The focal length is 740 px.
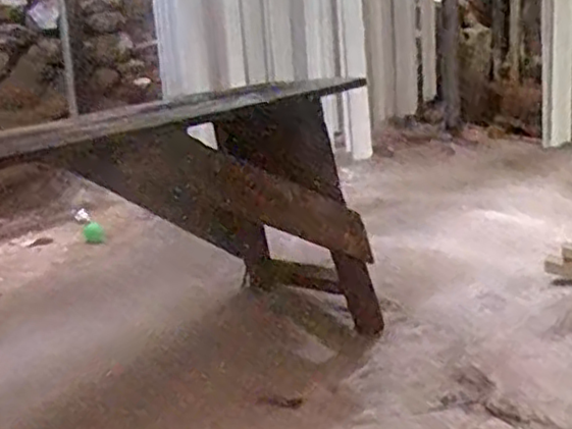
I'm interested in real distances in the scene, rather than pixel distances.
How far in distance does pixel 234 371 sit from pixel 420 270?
652 millimetres

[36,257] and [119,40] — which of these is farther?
[119,40]

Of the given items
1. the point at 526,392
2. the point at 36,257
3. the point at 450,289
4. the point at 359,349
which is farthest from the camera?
the point at 36,257

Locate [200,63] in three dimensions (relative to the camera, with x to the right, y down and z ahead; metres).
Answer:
(-0.310, -0.546, 2.622)

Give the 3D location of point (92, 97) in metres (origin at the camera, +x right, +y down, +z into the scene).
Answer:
(-0.767, -0.464, 2.846)

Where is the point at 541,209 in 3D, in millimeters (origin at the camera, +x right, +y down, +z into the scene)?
(791, -19, 2355)

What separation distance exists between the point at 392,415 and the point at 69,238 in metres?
1.368

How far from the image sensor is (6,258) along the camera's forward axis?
2189 millimetres

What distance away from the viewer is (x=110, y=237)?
239.6 centimetres

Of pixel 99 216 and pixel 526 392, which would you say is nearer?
pixel 526 392

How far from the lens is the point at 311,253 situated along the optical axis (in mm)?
1692

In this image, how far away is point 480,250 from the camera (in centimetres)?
194.6

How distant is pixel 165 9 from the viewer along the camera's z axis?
8.237 ft

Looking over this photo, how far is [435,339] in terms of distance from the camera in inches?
61.08

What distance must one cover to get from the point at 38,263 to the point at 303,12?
113.0cm

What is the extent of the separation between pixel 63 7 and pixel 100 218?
818 mm

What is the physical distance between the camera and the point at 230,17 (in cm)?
252.8

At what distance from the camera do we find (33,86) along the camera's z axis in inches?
105.10

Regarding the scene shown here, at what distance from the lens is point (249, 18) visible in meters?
2.259

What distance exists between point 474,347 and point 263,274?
518 millimetres

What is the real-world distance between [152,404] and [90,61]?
5.915ft

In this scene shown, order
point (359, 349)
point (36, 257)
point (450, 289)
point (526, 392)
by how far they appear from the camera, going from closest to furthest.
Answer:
1. point (526, 392)
2. point (359, 349)
3. point (450, 289)
4. point (36, 257)

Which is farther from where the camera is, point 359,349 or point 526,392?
point 359,349
